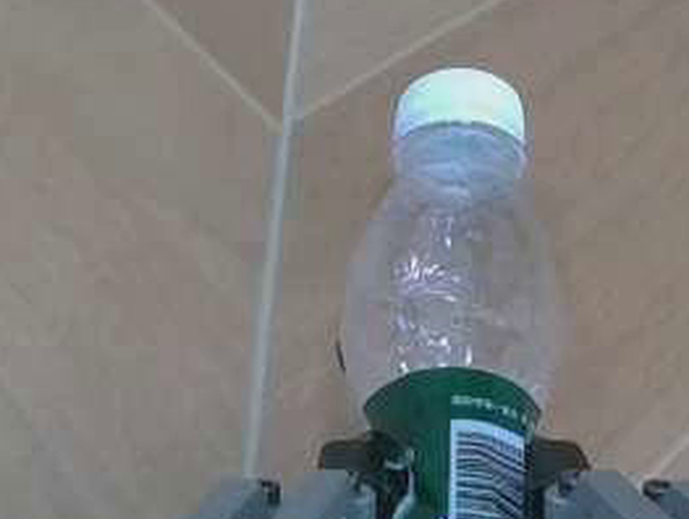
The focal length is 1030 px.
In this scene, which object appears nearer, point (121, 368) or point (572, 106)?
point (121, 368)

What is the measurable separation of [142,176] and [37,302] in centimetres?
4.6

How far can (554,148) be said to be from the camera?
0.304 metres

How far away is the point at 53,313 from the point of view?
0.257 meters

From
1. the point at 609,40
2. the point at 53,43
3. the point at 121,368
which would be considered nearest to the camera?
the point at 121,368

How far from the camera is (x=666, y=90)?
0.323 metres

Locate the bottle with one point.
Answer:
(449, 284)

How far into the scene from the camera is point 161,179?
282mm

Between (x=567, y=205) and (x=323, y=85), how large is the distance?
81mm

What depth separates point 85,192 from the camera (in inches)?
10.89

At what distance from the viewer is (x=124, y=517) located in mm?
232

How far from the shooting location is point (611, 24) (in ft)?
1.104

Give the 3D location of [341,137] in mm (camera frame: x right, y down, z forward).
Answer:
(-1, -35, 297)

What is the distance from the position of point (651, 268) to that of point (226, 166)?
122mm

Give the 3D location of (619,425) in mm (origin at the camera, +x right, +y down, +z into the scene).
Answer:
(69, 42, 257)

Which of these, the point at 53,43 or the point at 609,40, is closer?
the point at 53,43

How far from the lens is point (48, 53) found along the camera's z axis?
301mm

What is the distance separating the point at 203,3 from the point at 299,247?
0.308 ft
